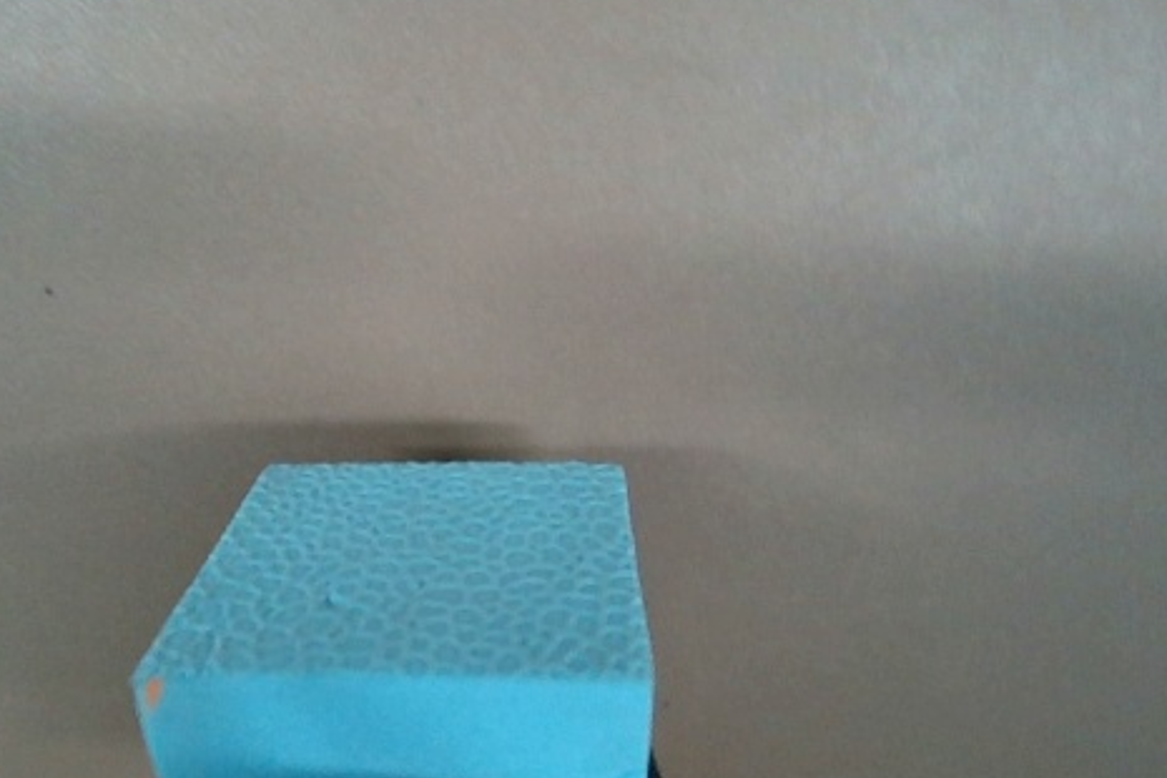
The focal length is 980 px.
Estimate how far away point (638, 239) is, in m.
0.18
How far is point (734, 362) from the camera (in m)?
0.19
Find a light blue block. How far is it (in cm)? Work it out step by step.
Location: (395, 691)
Endpoints: (147, 736), (649, 731)
Size in the image = sqrt((649 - 147)**2 + (736 - 731)**2) = 502 px
Actual size ~ 5.9 cm
Distance = focal length * actual size / size in the image = 980 * 5.9 / 502 = 11.5 cm
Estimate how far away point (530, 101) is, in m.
0.18
